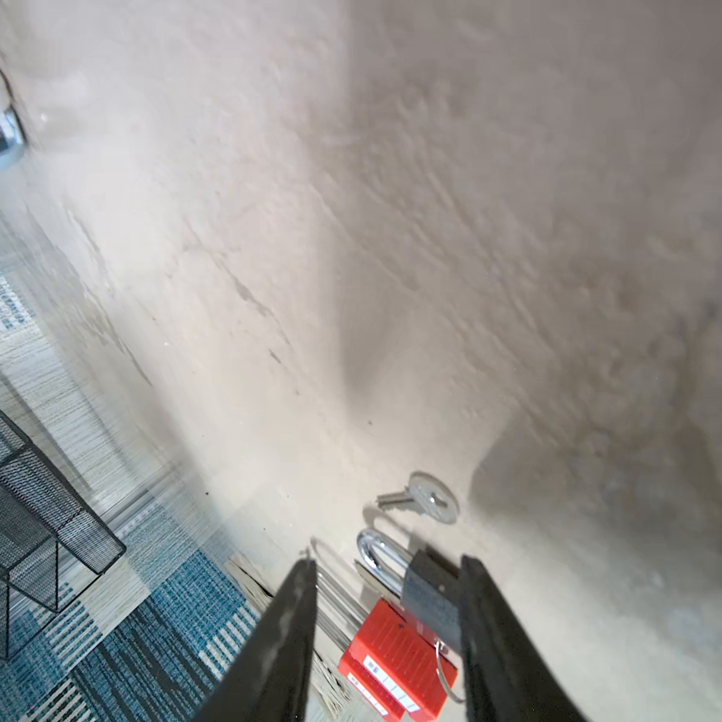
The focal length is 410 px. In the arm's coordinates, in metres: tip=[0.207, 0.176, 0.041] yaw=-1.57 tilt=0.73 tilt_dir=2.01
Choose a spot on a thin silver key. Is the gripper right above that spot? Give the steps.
Thin silver key: at (424, 497)
Where the gripper would land: (448, 496)
Gap right in the image ≈ -0.007 m
Gap up in the image ≈ -0.009 m
Image right, in the arm's axes = (cos(yaw), sin(yaw)) = (cos(-1.57), sin(-1.57)) = (0.001, -1.000)
Image up, in the arm's axes = (-sin(yaw), cos(yaw)) = (1.000, 0.001)
Move = gap right × image right + gap up × image up = -0.007 × (0.001, -1.000) + (-0.009) × (1.000, 0.001) = (-0.009, 0.007) m
Target = tip + move = (0.207, 0.176) + (-0.009, 0.007) = (0.198, 0.183) m
Distance to move = √((-0.009)² + 0.007²) = 0.011 m
Lined up (within 0.02 m)? 0.011 < 0.02, so yes
